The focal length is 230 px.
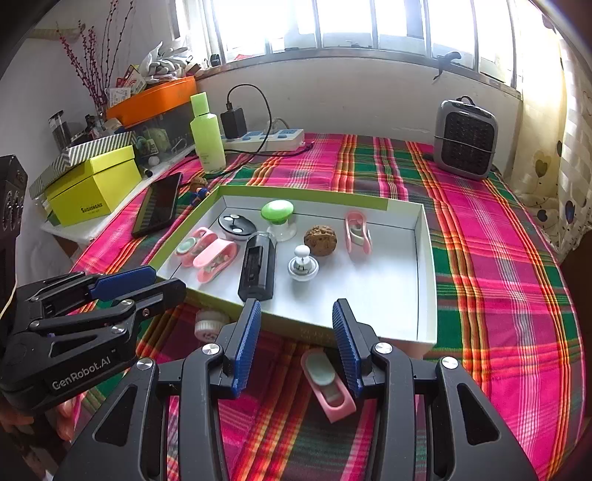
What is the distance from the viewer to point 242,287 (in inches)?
6.93

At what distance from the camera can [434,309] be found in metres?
0.127

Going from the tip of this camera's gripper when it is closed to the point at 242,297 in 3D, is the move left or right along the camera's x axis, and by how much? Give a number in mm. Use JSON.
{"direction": "left", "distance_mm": 43}

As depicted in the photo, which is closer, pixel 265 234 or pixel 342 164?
pixel 265 234

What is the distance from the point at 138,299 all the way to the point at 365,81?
1.988ft

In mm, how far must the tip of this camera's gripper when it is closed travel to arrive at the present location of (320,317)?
49

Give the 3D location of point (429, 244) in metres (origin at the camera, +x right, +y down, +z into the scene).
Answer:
(0.112, -0.004, 0.167)

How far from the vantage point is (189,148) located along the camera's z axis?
22.28 inches

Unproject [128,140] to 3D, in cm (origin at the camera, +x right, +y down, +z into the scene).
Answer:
(-40.0, -26.3, 39.7)

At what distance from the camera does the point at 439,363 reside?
0.209ft

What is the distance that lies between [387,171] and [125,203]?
51.2 centimetres

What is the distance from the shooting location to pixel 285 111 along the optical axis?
21.23 inches

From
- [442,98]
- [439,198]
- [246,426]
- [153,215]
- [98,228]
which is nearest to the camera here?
[246,426]

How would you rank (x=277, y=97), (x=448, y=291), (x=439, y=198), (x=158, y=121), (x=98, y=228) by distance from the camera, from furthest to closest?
1. (x=277, y=97)
2. (x=158, y=121)
3. (x=98, y=228)
4. (x=439, y=198)
5. (x=448, y=291)

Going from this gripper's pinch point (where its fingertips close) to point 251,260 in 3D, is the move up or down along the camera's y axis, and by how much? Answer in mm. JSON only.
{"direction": "up", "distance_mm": 26}

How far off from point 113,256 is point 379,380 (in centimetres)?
35.5

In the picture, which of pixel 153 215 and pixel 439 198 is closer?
pixel 439 198

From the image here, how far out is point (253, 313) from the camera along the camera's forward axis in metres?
0.105

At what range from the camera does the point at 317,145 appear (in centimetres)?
43.4

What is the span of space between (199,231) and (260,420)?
191mm

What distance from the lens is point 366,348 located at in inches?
3.04

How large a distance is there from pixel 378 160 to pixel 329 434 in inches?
15.46

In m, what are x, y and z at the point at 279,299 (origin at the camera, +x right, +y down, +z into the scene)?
(-0.012, 0.042, 0.187)

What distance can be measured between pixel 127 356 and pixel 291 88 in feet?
2.071

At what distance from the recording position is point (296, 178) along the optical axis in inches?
12.96

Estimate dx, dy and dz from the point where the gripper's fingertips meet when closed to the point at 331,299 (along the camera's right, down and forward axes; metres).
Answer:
(0.029, 0.005, 0.052)
